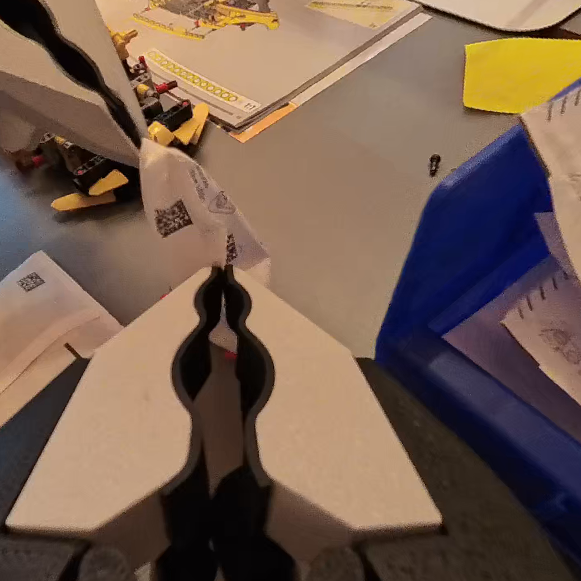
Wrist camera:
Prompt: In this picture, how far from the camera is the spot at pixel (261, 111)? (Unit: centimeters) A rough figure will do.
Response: 31cm

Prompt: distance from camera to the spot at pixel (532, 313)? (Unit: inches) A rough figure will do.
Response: 6in

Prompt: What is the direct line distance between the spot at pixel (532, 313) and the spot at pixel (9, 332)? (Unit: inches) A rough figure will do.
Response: 9in

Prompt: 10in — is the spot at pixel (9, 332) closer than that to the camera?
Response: yep

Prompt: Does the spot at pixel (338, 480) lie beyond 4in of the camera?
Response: nope

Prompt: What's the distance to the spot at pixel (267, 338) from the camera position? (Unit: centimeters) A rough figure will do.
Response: 10cm

